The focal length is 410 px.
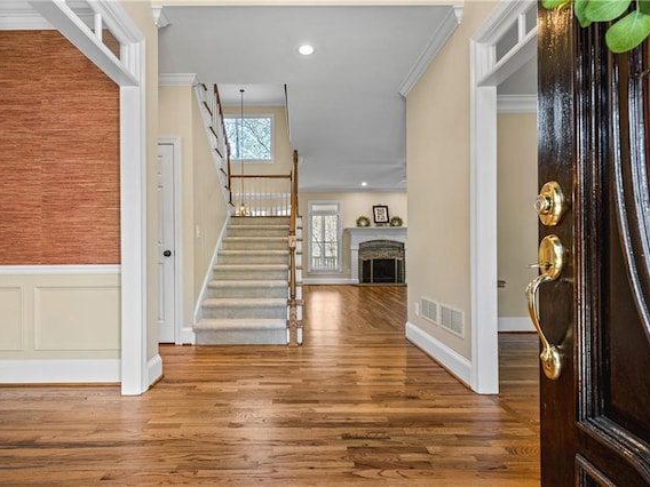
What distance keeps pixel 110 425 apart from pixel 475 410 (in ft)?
6.77

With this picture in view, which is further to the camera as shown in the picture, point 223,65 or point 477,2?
point 223,65

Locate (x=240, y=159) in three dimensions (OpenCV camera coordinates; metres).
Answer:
(-1.80, -1.80, 8.79)

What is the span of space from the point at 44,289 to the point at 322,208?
8.11 meters

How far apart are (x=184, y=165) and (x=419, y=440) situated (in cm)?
325

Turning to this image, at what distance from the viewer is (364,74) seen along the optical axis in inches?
155

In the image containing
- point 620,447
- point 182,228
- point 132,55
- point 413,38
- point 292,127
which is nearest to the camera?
point 620,447

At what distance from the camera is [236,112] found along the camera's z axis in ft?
29.1

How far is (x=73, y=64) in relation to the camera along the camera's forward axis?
2866 mm

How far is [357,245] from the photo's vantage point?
10604 mm

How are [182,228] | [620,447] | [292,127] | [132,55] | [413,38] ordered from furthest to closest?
1. [292,127]
2. [182,228]
3. [413,38]
4. [132,55]
5. [620,447]

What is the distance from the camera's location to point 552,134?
2.17ft

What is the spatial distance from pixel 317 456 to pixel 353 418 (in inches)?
17.6

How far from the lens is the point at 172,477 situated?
1736mm

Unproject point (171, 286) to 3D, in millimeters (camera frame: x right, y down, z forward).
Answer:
(-1524, 424, 4057)

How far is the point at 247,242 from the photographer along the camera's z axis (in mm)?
5551

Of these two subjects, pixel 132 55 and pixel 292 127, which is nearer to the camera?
pixel 132 55

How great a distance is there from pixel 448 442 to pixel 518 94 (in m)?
3.84

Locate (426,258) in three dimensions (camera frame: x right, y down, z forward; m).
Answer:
(0.92, 0.14, 3.76)

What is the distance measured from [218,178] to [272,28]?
97.7 inches

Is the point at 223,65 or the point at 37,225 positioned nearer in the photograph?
the point at 37,225

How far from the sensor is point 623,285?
55 centimetres

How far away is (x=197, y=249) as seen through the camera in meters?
4.27
